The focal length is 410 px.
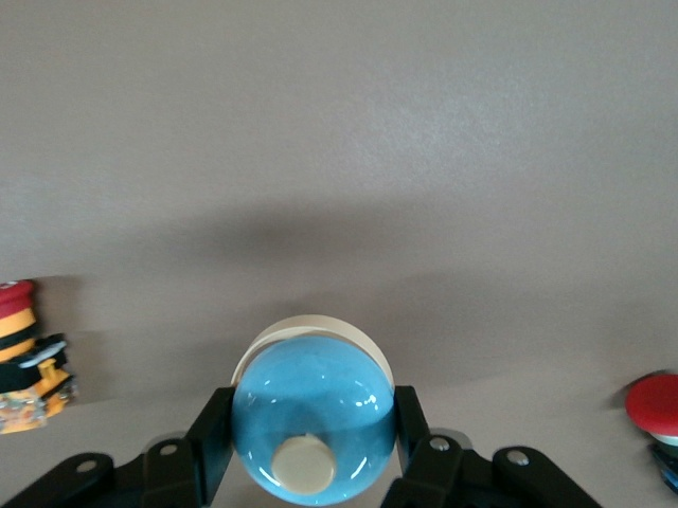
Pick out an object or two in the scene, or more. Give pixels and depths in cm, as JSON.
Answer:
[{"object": "blue bell", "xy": [313, 424], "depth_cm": 12.5}]

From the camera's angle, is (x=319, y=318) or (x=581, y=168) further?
(x=581, y=168)

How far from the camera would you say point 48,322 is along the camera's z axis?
0.773ft

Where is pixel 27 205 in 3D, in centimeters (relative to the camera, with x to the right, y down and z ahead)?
(-17.4, -2.8, 22.5)

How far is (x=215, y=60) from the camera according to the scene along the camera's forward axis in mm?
206

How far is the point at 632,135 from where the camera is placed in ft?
0.661

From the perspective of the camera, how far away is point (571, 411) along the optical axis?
22.9 centimetres

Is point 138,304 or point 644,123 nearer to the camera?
point 644,123

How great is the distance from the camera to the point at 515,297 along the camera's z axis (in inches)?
8.64

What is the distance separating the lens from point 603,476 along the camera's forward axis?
0.770 ft

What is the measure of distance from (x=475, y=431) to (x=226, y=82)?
0.235m

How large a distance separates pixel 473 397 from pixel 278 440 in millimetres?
143

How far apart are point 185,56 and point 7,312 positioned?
0.525 ft

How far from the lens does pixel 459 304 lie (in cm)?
22.2

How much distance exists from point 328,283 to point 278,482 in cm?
11.5

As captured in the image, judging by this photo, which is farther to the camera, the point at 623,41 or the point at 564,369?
the point at 564,369

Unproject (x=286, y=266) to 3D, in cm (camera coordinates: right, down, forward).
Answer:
(-3.0, 0.6, 22.3)

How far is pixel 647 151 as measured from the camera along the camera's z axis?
0.202 m
